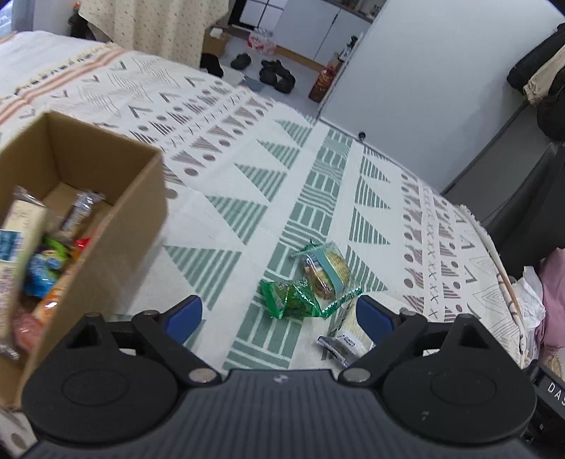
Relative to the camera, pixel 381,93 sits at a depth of 120 centimeters.
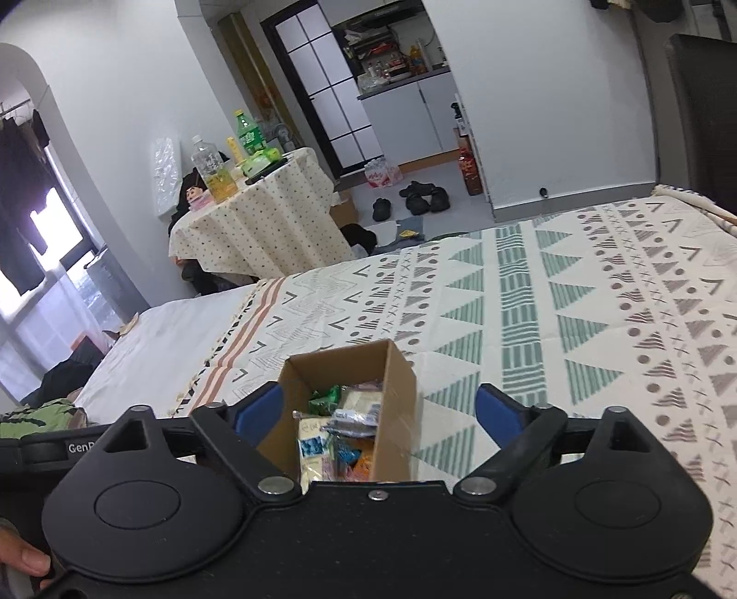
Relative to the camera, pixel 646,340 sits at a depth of 34 centimeters.
